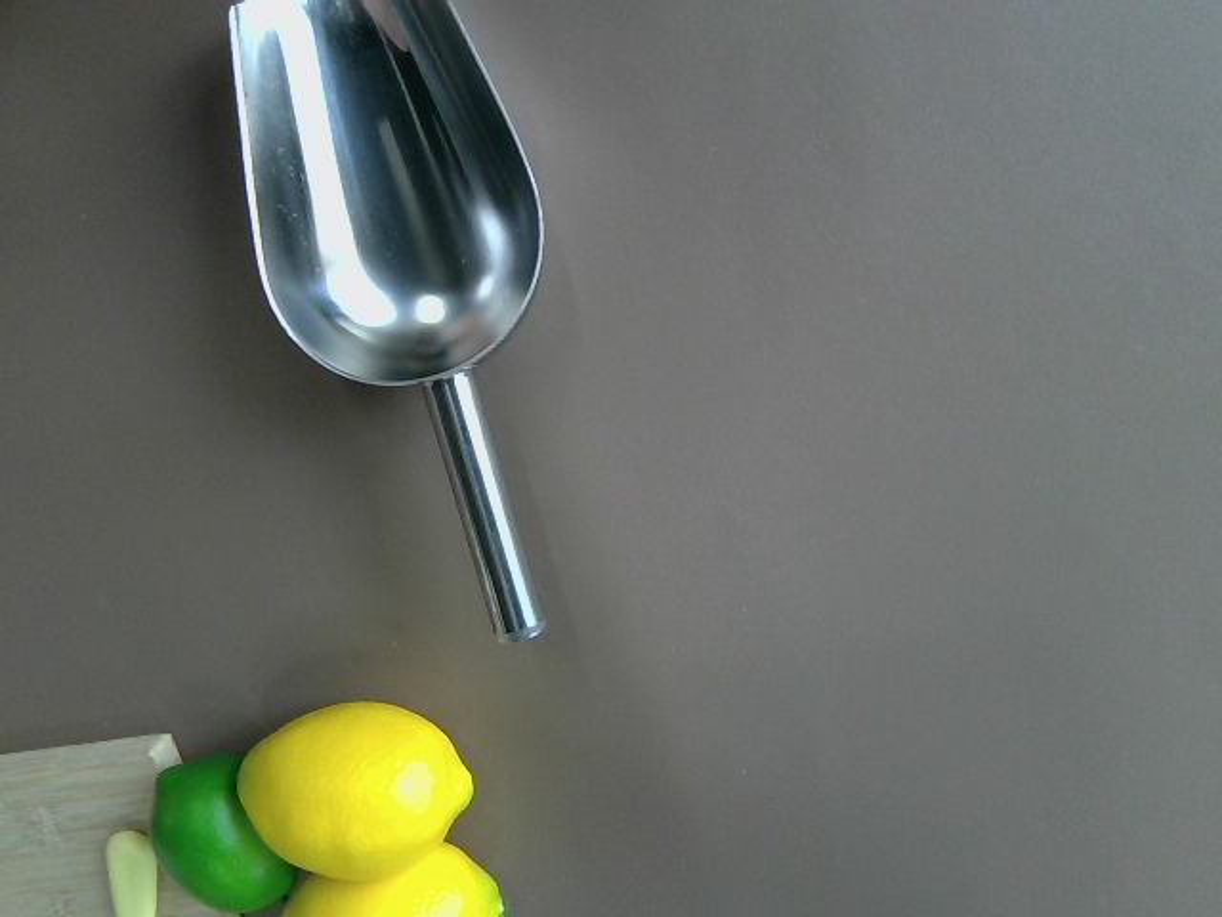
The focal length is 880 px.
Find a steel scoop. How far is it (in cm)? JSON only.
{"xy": [396, 218], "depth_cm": 31.0}
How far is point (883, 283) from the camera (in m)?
0.325
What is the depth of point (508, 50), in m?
0.311
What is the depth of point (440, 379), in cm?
29.9
